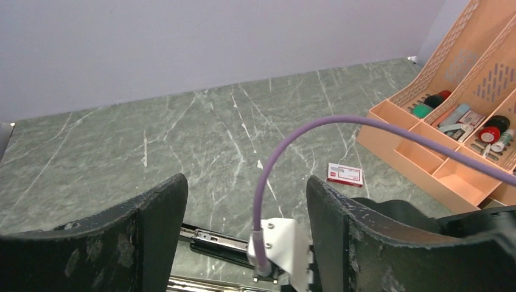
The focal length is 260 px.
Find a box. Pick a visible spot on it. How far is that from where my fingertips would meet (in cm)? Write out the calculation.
Where the fingertips would meet: at (246, 178), depth ~ 14.9 cm
Box: at (344, 174), depth ~ 51.8 cm
Ahead = object depth - fingertip depth = 51.8 - 14.9 = 36.9 cm
Right of the fingertips ~ 17.9 cm
Down from the fingertips ~ 3.6 cm
Total distance = sqrt(ahead**2 + right**2 + down**2) = sqrt(36.9**2 + 17.9**2 + 3.6**2) = 41.2 cm
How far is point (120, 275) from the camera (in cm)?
7.6
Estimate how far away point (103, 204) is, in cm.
47.1
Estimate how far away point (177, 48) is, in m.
0.609
